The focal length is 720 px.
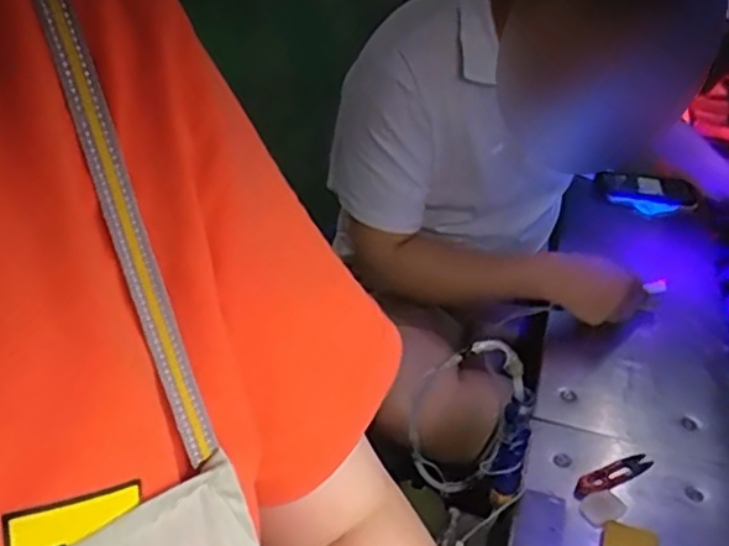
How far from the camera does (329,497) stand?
30.2 centimetres

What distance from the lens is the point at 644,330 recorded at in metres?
1.000

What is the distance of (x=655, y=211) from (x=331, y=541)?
113.1 centimetres

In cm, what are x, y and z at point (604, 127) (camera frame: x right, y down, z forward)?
(40.6, -24.5, 121.9)

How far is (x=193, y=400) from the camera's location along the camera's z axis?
0.206 metres

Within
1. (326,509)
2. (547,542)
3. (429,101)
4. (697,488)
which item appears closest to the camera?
(326,509)

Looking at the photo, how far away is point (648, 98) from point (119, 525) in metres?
1.069

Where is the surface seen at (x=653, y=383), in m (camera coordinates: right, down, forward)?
(0.362, 0.139, 0.904)

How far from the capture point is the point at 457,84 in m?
0.921

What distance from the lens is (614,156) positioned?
4.084ft

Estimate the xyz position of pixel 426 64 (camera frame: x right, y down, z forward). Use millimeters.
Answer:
(78, -260, 900)

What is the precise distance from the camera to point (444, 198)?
101.6cm

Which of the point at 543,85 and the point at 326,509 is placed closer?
the point at 326,509

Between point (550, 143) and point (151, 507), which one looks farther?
point (550, 143)

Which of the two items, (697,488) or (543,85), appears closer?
(697,488)

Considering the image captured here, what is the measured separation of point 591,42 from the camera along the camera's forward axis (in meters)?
1.129

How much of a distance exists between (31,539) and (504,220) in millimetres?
939

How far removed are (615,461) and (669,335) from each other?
0.936 feet

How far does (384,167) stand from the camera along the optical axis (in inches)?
36.56

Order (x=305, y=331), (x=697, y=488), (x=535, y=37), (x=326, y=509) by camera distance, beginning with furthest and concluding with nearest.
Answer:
(x=535, y=37), (x=697, y=488), (x=326, y=509), (x=305, y=331)

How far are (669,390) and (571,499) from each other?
0.235m

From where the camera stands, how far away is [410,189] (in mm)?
941

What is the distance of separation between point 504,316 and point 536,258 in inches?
3.94
